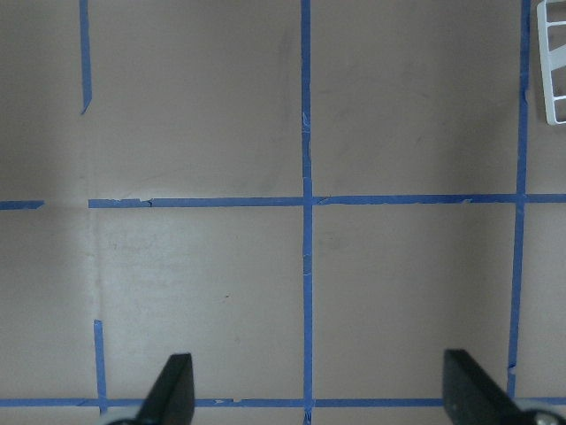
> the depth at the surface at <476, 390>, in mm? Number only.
119
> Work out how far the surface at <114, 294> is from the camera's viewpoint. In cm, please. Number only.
47.9
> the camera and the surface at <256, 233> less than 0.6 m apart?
yes
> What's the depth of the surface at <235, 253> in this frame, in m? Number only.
0.471
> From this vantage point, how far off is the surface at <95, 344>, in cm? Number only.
48.5
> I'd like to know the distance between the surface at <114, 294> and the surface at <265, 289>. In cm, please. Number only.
17.6
